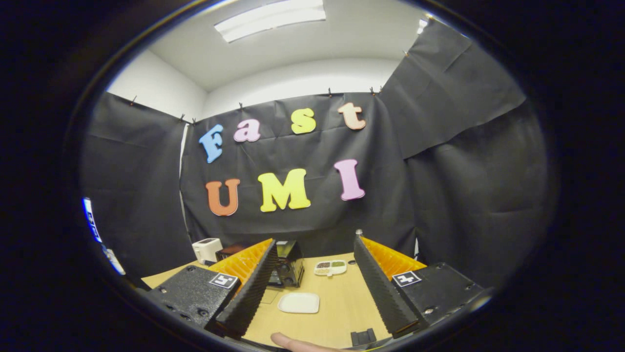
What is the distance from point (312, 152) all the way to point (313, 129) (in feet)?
0.69

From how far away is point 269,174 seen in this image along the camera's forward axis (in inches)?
42.90

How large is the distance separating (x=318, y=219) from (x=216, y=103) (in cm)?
209.7

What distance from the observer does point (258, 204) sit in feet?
3.41

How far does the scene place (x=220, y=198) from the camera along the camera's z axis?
3.438 feet

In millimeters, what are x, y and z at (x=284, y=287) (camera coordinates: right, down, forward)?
(-125, 527, 509)

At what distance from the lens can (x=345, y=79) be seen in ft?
4.76

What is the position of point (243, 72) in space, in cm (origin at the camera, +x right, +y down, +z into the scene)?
(-108.1, -184.9, 169.8)

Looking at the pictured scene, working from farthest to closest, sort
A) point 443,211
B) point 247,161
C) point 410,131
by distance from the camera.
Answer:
point 247,161, point 410,131, point 443,211

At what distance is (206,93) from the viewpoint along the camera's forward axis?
1.73 m

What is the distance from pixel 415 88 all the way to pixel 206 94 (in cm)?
276.8

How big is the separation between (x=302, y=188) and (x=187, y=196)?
1018mm

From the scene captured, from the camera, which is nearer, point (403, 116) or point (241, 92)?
point (403, 116)

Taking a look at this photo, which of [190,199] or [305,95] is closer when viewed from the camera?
[190,199]

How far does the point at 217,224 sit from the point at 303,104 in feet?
4.33

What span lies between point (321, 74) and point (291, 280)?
2.17 metres

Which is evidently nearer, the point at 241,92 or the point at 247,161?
the point at 247,161

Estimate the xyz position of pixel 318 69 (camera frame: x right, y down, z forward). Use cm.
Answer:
(5.1, -160.1, 156.1)

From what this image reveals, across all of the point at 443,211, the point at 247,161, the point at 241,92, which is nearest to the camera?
the point at 443,211

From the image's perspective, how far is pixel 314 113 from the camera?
1191 mm

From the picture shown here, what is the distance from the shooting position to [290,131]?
116.4cm

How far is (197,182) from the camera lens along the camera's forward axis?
1070 millimetres

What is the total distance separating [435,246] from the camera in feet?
2.14
